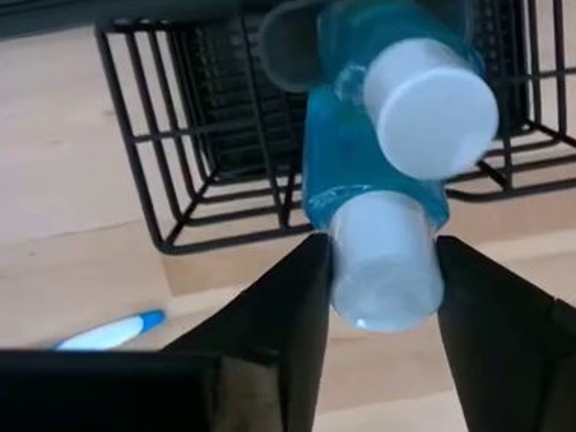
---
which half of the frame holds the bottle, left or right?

right

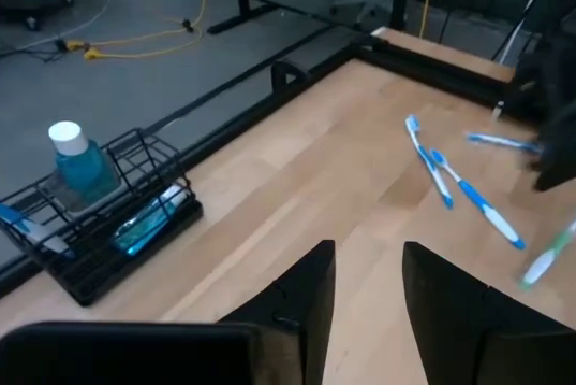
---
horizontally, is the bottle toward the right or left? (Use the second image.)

left

